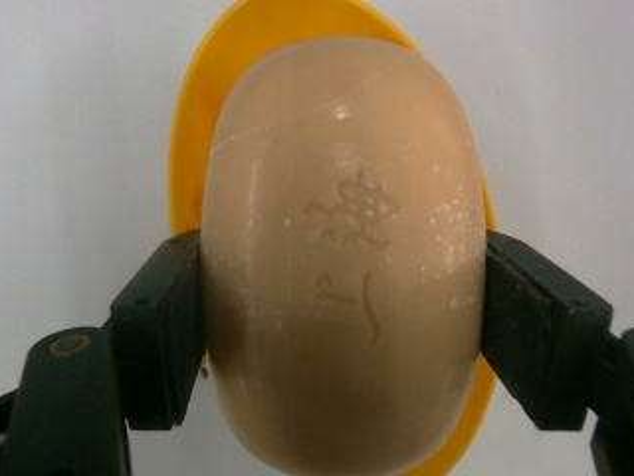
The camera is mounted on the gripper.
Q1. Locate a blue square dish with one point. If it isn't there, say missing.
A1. missing

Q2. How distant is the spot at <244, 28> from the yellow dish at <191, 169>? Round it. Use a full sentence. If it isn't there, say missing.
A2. Measured point to point, the yellow dish at <191, 169> and the spot at <244, 28> are 3 cm apart.

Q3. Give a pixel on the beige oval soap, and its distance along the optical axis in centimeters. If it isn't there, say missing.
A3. <345, 258>, 7 cm

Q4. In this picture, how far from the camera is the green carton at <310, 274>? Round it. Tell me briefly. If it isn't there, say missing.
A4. missing

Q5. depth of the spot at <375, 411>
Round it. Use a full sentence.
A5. The distance between the lens and the spot at <375, 411> is 8 cm.

